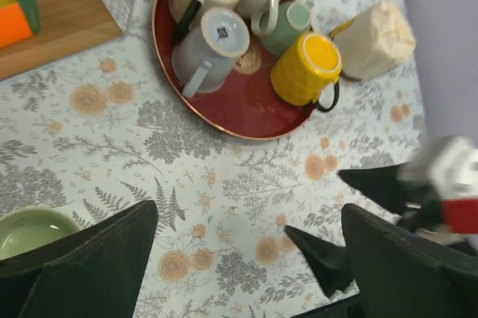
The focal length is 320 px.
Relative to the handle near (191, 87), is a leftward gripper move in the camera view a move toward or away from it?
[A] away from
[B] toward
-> [B] toward
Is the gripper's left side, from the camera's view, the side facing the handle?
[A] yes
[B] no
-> [A] yes
